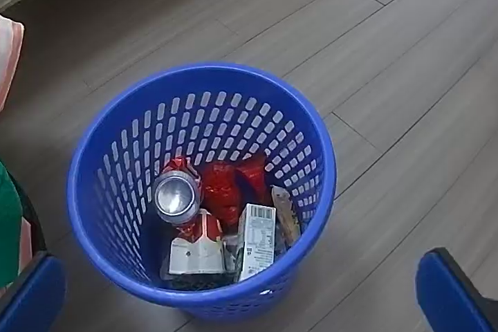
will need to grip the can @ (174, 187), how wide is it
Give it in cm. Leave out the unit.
6.0
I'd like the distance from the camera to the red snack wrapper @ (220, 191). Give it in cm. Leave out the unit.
55.5
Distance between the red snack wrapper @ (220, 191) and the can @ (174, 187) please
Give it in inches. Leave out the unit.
2.6
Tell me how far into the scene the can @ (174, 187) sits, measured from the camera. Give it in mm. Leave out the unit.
519
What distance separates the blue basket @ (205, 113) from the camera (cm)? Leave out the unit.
50.4
